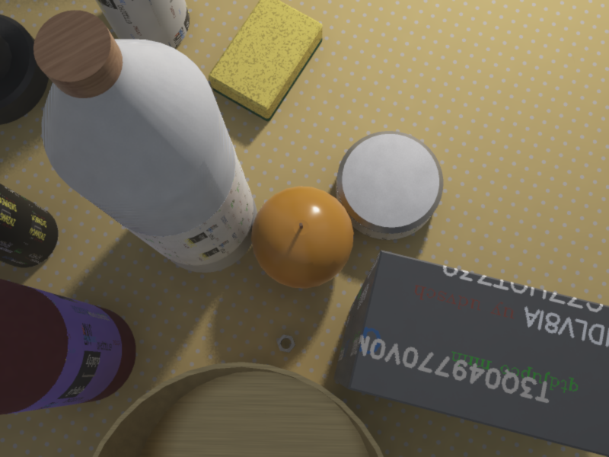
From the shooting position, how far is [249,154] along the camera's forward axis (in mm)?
573

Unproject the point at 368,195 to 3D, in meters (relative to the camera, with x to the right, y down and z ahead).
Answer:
(0.050, -0.026, 0.527)

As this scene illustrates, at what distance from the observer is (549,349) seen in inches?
10.67

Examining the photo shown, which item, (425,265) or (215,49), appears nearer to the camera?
(425,265)

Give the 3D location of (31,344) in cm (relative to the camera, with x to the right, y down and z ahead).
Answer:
(-14.4, 6.1, 35.1)

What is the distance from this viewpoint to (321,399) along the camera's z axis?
1.724 feet

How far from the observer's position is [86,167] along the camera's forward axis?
12.13 inches

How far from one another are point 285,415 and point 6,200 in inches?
10.29

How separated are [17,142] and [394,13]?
1.152ft

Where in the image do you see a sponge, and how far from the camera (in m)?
(266, 57), 0.560 m

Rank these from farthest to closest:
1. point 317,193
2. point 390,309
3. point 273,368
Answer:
point 317,193 → point 273,368 → point 390,309

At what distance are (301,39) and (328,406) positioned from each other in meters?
0.30

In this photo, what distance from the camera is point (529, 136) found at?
57.1cm

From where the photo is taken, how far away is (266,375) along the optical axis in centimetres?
53.0

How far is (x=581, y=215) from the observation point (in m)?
0.56

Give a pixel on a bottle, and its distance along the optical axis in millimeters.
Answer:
(144,142), 299 millimeters

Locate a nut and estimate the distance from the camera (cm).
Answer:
(280, 341), 53.3 cm

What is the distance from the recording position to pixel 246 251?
0.55m

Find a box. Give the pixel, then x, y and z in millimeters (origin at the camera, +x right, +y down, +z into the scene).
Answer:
(480,351), at (72, 50, 271)

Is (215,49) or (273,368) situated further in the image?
(215,49)

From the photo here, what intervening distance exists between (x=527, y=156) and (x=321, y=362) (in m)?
0.25
